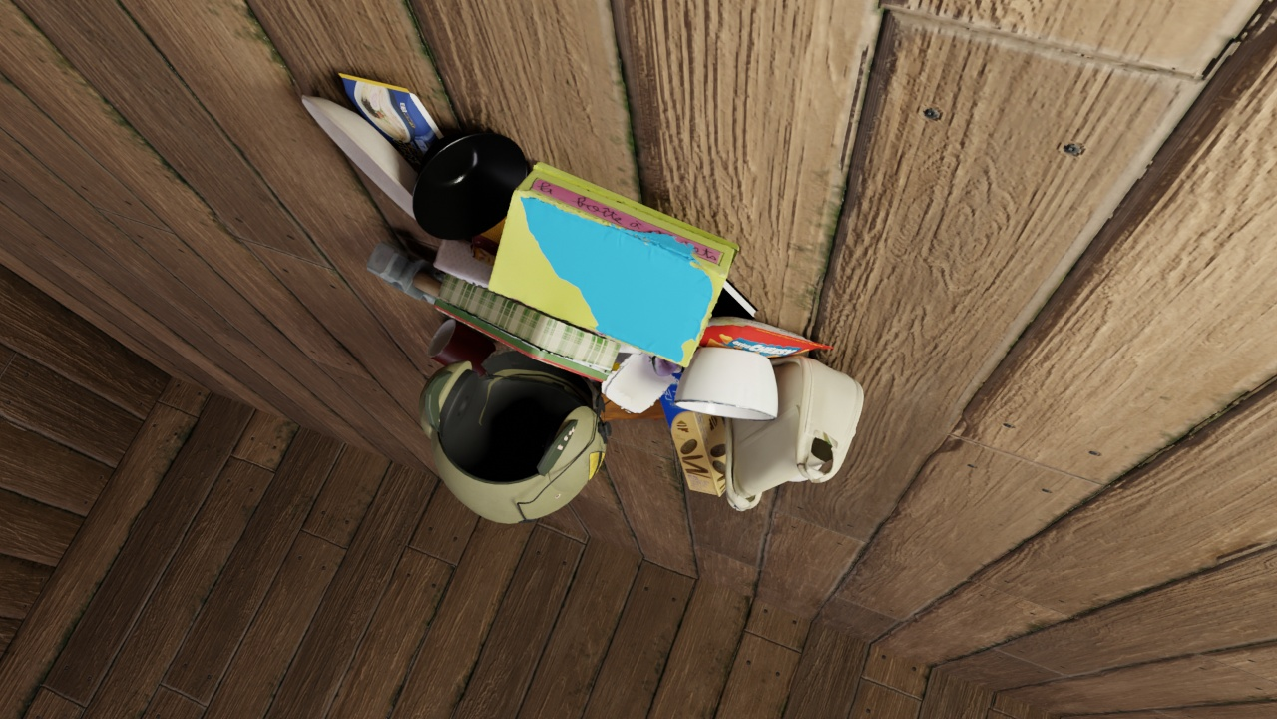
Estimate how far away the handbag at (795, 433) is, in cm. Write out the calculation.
Edge pixels: (730, 505), (858, 383)
Actual size ≈ 20.7 cm
Apparent size = √((858 - 730)² + (505 - 383)²) = 177 px
Focal length ≈ 920 px
Distance = focal length × actual size / apparent size = 920 × 20.7 / 177 = 107.6 cm
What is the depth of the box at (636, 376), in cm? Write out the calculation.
Edge pixels: (655, 354), (623, 411)
Actual size ≈ 8.0 cm
Apparent size = √((655 - 623)² + (411 - 354)²) = 65 px
Distance = focal length × actual size / apparent size = 920 × 8.0 / 65 = 113.2 cm
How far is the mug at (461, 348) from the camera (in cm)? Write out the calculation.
Edge pixels: (430, 340), (484, 369)
Actual size ≈ 9.9 cm
Apparent size = √((484 - 430)² + (369 - 340)²) = 61 px
Distance = focal length × actual size / apparent size = 920 × 9.9 / 61 = 149.3 cm
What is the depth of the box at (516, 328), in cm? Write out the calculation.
Edge pixels: (438, 295), (614, 367)
Actual size ≈ 20.6 cm
Apparent size = √((614 - 438)² + (367 - 295)²) = 190 px
Distance = focal length × actual size / apparent size = 920 × 20.6 / 190 = 99.7 cm
